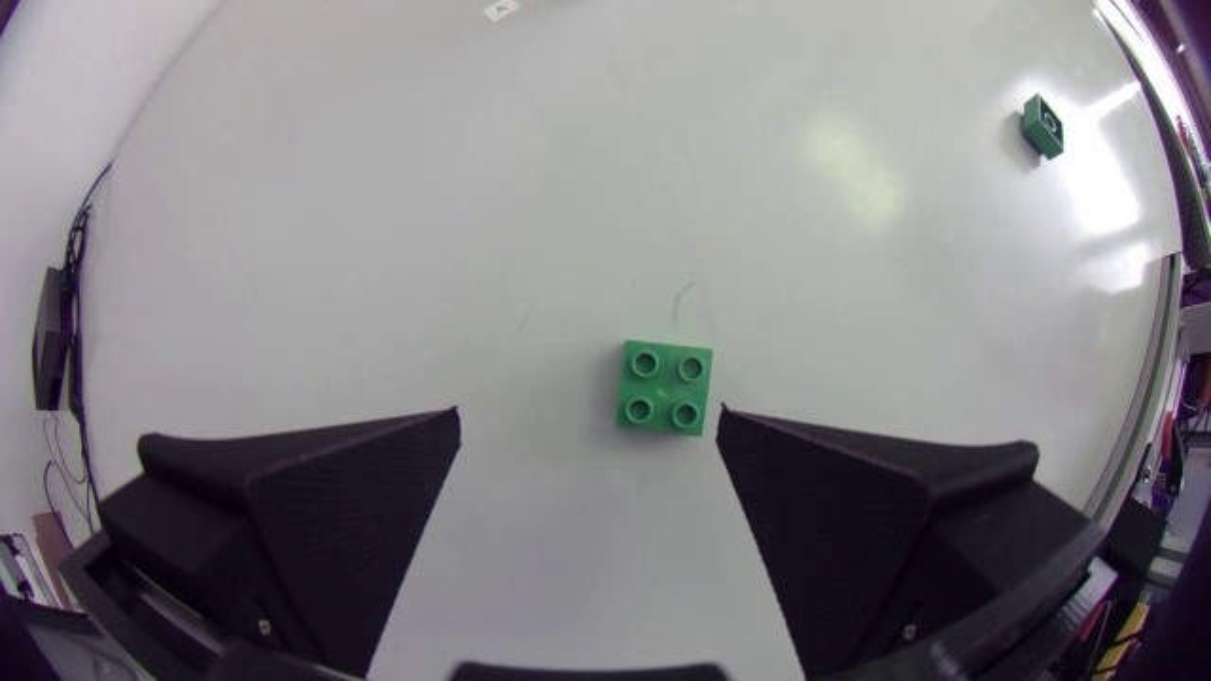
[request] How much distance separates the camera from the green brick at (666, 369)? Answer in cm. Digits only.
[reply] 14
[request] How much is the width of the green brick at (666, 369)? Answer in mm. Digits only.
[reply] 31
